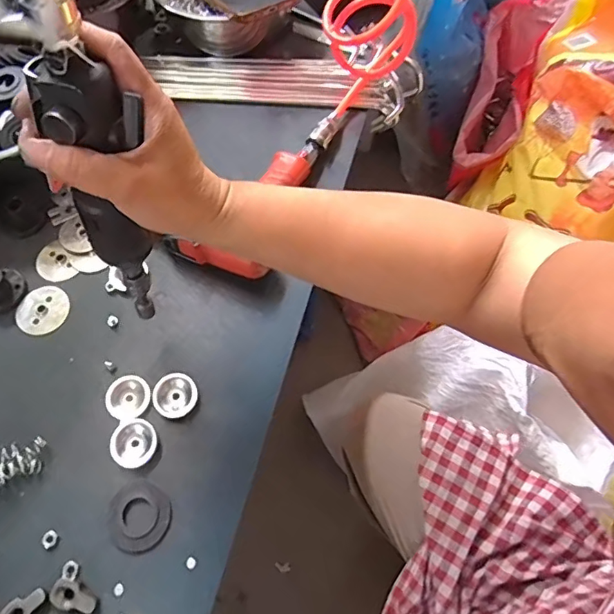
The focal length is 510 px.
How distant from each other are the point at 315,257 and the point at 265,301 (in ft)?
0.47

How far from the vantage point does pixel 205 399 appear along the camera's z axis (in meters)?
0.41

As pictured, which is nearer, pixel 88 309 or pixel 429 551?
pixel 88 309

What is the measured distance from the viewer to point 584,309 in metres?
0.28

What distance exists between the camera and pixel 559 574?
50.8 centimetres

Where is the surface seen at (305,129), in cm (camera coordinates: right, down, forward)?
(-0.2, -19.4, 53.9)

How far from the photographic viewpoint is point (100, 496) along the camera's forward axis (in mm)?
375

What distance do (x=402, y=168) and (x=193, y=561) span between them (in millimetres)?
1007

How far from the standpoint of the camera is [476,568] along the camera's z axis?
1.699 ft

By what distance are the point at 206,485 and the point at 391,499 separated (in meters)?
0.25

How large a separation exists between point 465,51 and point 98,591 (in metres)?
0.96

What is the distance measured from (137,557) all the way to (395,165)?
3.501ft

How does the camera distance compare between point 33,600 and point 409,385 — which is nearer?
point 33,600

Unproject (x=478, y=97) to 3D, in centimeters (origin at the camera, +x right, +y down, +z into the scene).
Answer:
(31.2, -38.7, 93.1)

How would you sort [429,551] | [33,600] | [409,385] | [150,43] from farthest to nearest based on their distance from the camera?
1. [409,385]
2. [150,43]
3. [429,551]
4. [33,600]

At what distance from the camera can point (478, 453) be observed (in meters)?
0.54

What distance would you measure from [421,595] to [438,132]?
0.82m

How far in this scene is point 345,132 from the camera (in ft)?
1.78

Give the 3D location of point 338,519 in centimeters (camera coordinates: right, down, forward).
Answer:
(4.7, 34.9, 89.5)

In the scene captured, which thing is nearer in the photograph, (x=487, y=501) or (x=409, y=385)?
(x=487, y=501)

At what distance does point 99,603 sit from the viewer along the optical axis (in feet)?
1.15

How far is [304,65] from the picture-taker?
571 mm

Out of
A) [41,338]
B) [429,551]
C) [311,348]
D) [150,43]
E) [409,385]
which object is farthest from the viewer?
[311,348]
